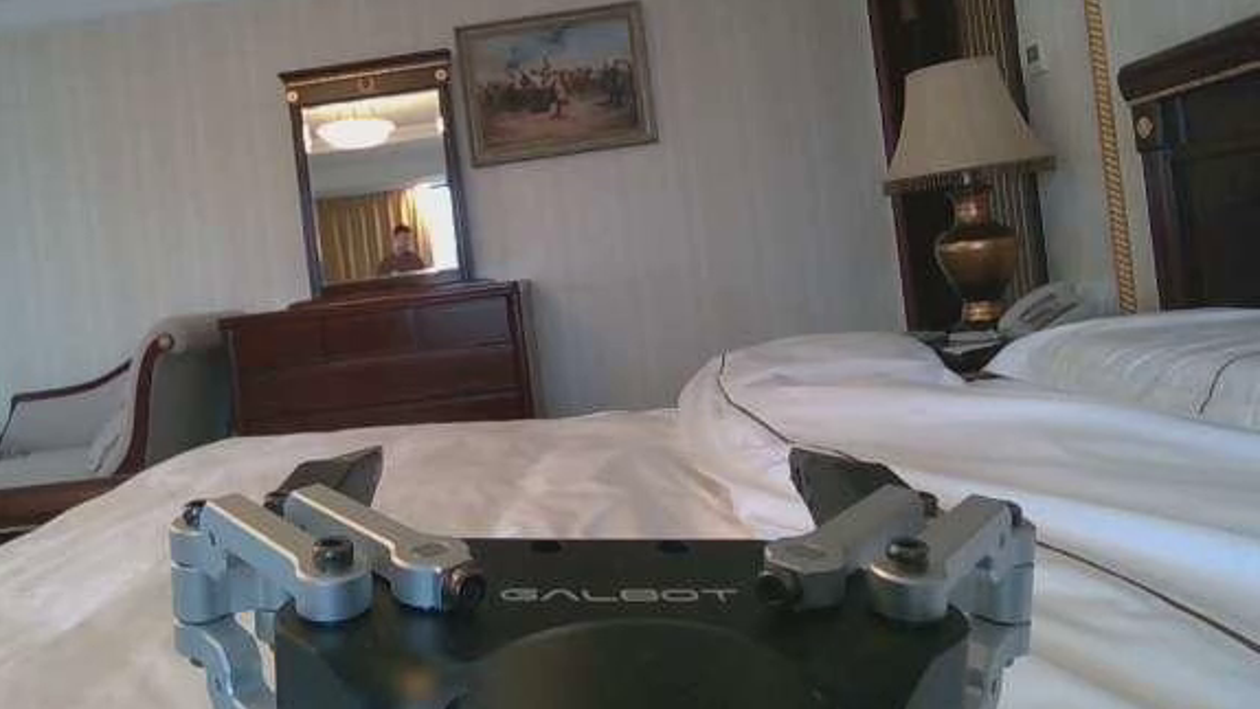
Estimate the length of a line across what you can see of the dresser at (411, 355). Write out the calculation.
True size ≈ 109.4 cm
Opposite edges: (231, 366), (527, 348)
Apparent size = √((527 - 231)² + (366 - 348)²) = 297 px
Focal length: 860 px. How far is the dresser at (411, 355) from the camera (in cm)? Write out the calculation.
Depth = focal length × true size / apparent size = 860 × 109.4 / 297 = 316.8 cm
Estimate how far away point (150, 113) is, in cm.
358.7
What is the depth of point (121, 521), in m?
1.194
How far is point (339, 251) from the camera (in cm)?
352.8
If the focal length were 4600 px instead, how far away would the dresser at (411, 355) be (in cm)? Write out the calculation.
Depth = focal length × true size / apparent size = 4600 × 109.4 / 297 = 1694.4 cm
